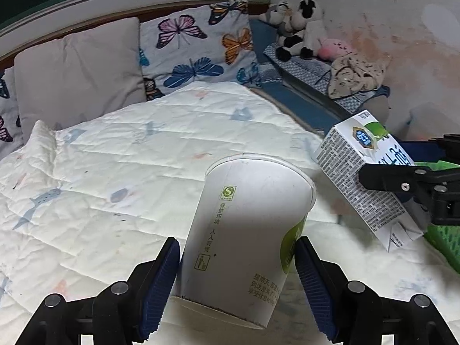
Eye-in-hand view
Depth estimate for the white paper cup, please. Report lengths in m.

0.107

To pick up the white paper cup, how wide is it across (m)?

0.054

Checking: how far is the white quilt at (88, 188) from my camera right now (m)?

0.258

